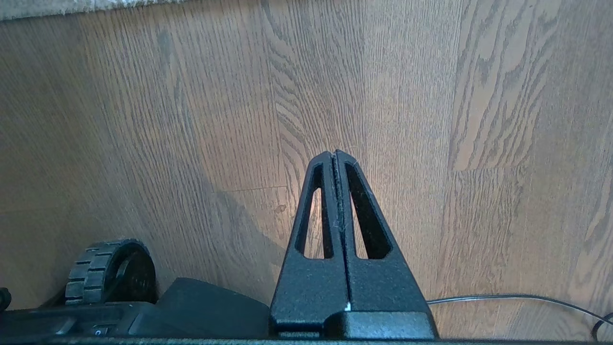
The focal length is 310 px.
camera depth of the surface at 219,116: 0.449 m
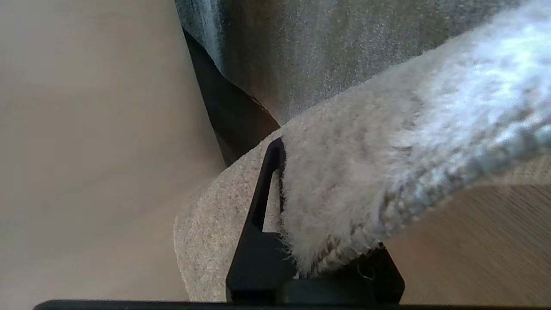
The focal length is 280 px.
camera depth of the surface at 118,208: 0.288 m
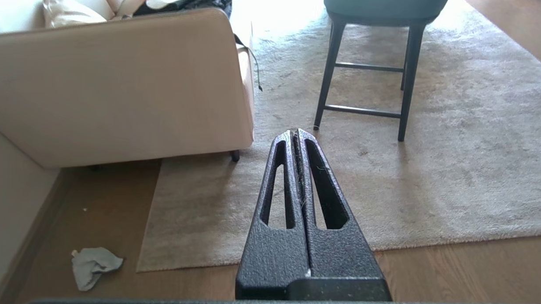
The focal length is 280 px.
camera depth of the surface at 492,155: 1.158 m
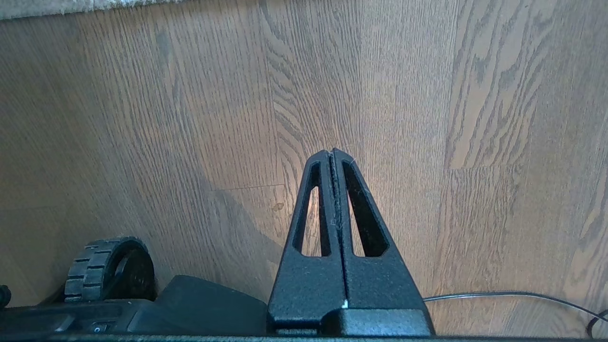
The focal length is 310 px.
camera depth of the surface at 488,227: 0.516 m
